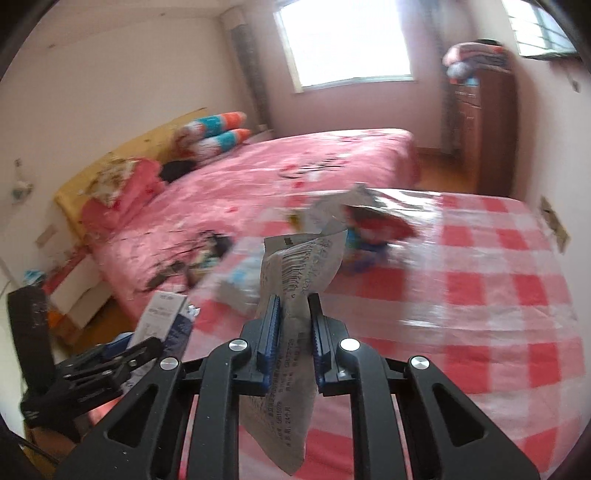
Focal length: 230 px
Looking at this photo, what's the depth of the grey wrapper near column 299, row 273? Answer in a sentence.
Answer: I'd say 12.0 centimetres.
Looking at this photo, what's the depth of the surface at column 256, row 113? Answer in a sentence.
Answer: I'd say 271.0 centimetres.
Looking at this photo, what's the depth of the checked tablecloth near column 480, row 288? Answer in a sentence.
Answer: I'd say 21.4 centimetres.
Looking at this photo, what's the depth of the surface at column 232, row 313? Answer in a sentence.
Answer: I'd say 30.0 centimetres.
